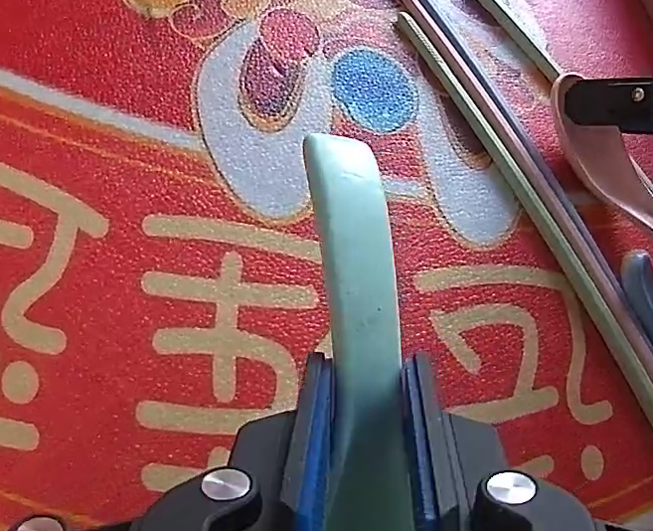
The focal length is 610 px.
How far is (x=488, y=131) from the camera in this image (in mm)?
230

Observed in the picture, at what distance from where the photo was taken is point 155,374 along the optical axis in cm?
15.9

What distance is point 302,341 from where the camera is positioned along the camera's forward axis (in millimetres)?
176

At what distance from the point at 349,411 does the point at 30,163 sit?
0.400 feet

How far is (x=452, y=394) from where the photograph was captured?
185mm

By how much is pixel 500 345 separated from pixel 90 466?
132 millimetres

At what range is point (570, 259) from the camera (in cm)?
21.8

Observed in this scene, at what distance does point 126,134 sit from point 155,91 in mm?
20

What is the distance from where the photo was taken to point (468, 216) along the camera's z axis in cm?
21.4

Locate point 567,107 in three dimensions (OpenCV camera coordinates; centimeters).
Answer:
(9.8, -6.3, 23.0)

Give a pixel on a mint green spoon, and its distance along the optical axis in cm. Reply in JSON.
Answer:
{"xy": [361, 347], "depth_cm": 12.0}

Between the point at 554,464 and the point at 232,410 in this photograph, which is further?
the point at 554,464

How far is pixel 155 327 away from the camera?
0.164 metres

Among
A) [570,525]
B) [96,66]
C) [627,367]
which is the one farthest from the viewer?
[627,367]

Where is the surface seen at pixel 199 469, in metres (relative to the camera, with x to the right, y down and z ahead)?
(-0.034, 0.054, 0.153)

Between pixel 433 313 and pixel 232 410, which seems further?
pixel 433 313

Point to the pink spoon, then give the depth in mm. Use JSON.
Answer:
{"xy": [619, 178], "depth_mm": 239}

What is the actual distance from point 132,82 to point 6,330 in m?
0.091

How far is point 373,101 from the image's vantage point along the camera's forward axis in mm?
220
